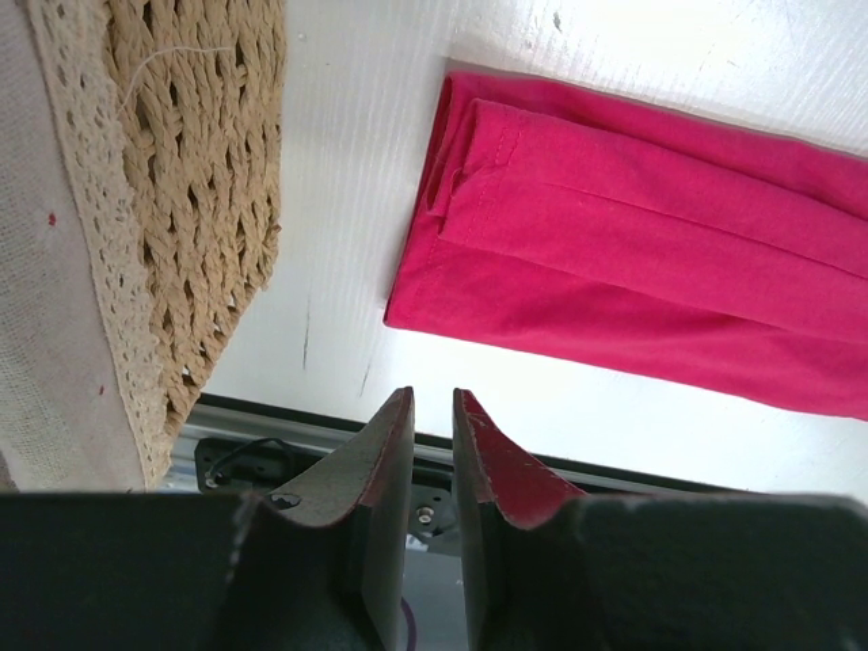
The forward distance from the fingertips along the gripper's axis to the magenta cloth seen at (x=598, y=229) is 11.7 cm.
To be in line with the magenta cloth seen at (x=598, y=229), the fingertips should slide 7.8 cm to the right.
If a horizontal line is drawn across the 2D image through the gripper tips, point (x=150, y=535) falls below it.
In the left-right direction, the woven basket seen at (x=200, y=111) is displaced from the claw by 6.9 cm to the left.
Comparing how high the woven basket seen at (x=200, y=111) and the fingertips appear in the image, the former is higher.
